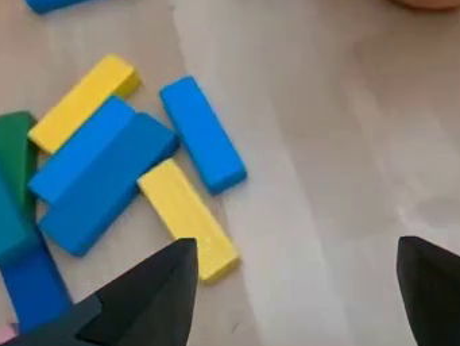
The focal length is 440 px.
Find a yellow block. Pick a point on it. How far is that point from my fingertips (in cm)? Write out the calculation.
Where the fingertips would meet: at (299, 253), depth: about 10.9 cm
Yellow block: at (111, 80), depth: about 28.0 cm
Forward = object depth - fingertip depth = 28.0 - 10.9 = 17.1 cm
Right of the fingertips: about -10.4 cm
Down from the fingertips: about -8.2 cm
Total distance = sqrt(forward^2 + right^2 + down^2) = sqrt(17.1^2 + (-10.4)^2 + (-8.2)^2) = 21.6 cm
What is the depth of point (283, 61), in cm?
29.2
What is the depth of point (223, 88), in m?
0.29
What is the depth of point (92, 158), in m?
0.26
